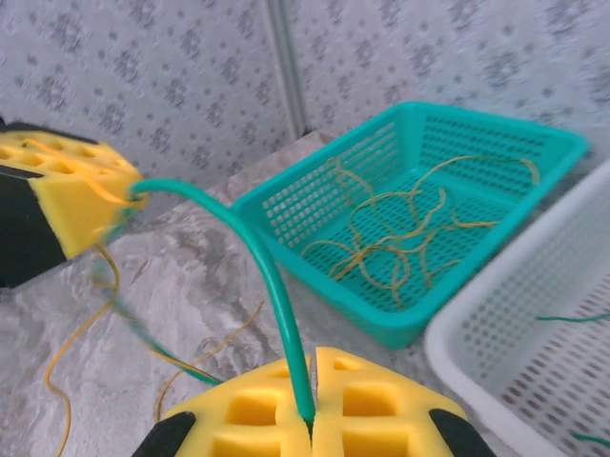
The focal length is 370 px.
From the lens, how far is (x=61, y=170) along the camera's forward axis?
0.152m

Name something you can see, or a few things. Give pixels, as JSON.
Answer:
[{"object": "green cable", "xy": [259, 258]}]

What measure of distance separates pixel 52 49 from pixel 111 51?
76mm

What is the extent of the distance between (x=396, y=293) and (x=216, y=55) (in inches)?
20.92

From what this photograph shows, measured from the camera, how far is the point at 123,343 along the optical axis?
1.462 ft

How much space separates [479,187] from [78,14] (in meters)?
0.619

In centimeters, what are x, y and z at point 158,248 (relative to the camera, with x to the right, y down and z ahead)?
(-23.0, 3.0, 57.9)

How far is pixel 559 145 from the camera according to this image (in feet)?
1.407

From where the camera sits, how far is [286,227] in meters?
0.487

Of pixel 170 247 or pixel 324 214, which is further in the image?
pixel 170 247

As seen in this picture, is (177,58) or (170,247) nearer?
(170,247)

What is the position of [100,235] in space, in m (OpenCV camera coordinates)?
(-0.086, 0.003, 0.154)

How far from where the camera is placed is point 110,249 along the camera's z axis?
1.964 ft

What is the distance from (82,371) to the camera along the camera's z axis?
42.5 cm

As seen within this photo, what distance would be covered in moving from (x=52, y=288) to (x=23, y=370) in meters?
0.142

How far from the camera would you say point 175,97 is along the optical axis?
2.148 feet

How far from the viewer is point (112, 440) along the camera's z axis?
1.169ft

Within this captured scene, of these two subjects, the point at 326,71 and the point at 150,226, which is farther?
the point at 326,71
